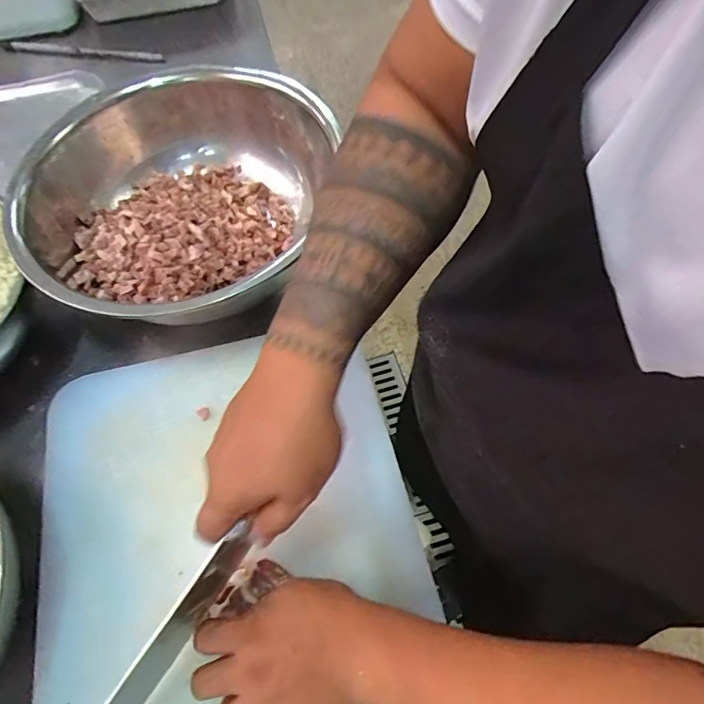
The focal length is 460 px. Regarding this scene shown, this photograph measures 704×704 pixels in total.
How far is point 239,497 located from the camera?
0.953 ft

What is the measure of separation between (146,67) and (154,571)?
90.1 cm

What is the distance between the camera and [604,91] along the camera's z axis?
0.545 feet

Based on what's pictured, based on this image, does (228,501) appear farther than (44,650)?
No

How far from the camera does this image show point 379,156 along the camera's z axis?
0.313m

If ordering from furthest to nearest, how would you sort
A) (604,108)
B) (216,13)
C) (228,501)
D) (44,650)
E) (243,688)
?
(216,13) > (44,650) > (243,688) > (228,501) > (604,108)

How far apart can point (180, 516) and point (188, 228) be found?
321mm

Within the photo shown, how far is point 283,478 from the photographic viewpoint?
0.291 m

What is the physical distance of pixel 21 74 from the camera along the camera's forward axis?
0.940 meters

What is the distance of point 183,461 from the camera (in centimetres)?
46.4

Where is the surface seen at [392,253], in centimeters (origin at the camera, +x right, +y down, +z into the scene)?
(2.8, -6.8, 31.9)

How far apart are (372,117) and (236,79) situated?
377 millimetres

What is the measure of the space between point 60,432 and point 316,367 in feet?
1.105

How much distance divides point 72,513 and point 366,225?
1.279 feet

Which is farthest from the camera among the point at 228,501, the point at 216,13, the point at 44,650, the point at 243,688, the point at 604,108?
the point at 216,13

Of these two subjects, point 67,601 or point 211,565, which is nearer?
point 211,565

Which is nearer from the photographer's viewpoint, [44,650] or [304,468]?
[304,468]

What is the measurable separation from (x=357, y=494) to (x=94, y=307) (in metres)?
0.311

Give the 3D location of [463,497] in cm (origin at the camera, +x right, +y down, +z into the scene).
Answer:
(8.9, 11.7, 37.3)

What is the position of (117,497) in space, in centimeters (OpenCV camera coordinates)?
(-22.9, 14.1, 44.9)

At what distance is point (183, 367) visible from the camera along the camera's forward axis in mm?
508

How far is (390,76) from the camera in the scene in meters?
0.307

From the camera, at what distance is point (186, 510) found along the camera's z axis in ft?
1.457
